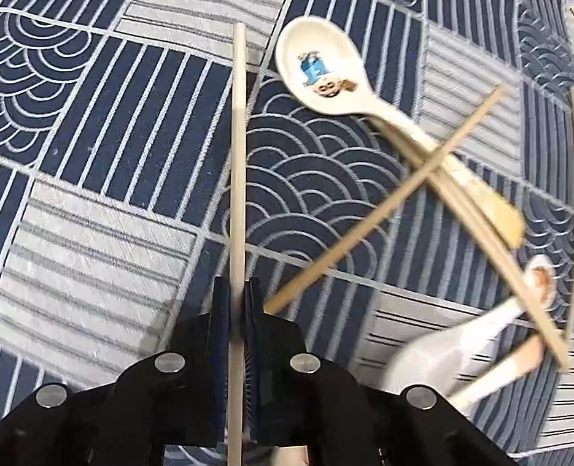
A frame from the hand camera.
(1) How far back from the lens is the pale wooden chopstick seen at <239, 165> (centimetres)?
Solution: 13.8 cm
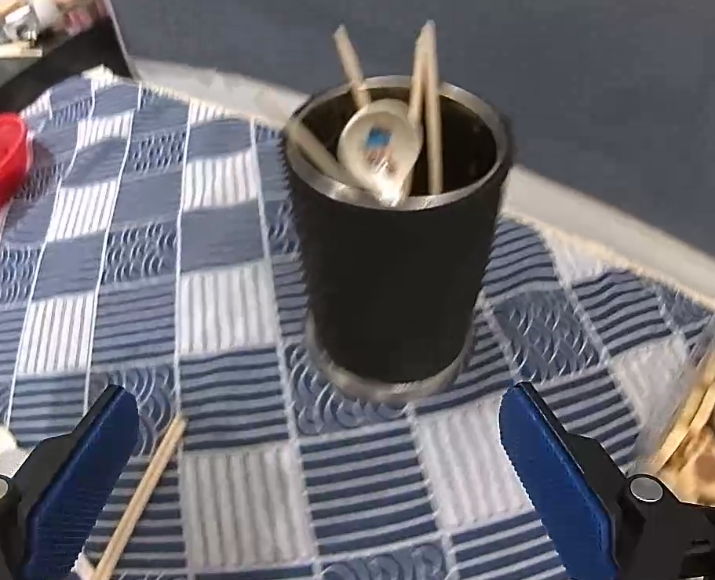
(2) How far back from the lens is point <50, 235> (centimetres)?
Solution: 40.4 cm
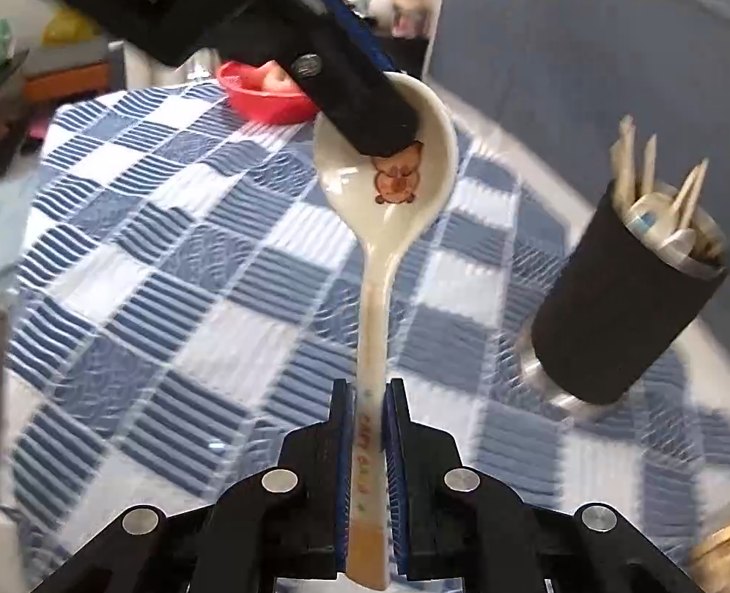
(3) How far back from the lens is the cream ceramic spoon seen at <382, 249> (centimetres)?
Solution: 12.4 cm
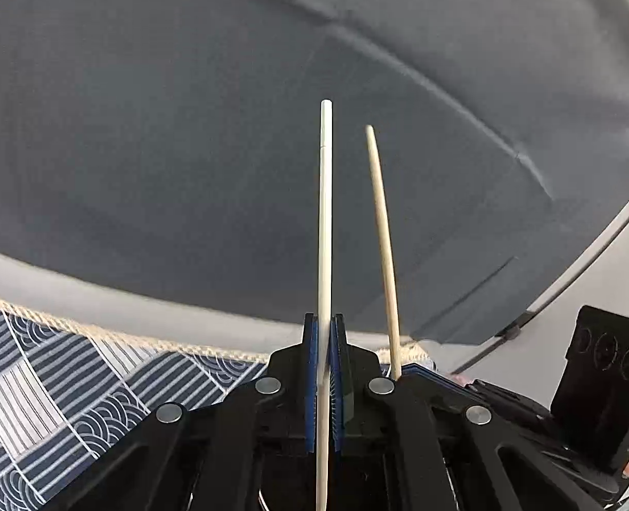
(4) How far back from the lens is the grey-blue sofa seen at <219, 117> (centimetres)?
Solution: 18.8 cm
